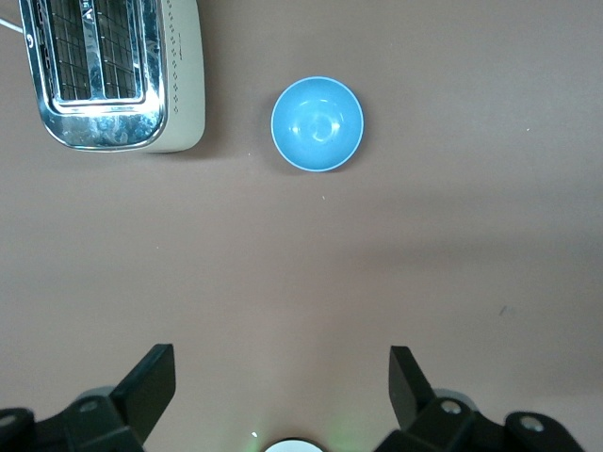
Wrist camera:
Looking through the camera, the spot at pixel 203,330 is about 0.66 metres away.
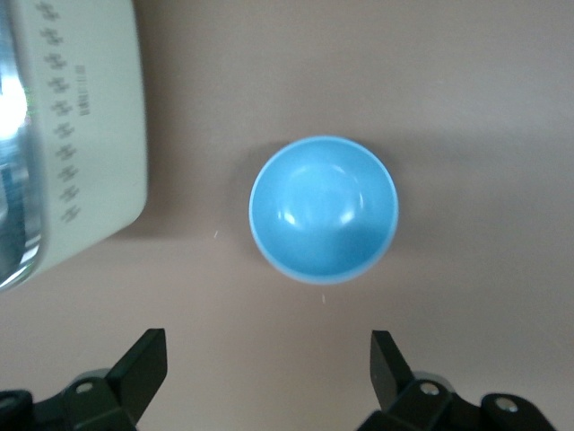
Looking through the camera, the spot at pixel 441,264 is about 0.38 metres away.
